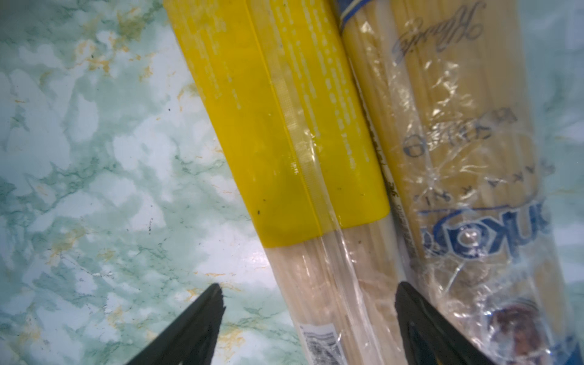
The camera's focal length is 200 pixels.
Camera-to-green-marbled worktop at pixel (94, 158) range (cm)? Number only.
16.5
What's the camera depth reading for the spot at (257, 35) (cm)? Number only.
9.3
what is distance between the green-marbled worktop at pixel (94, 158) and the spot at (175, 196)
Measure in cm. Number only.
7.8
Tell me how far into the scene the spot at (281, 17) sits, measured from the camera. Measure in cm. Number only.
9.0
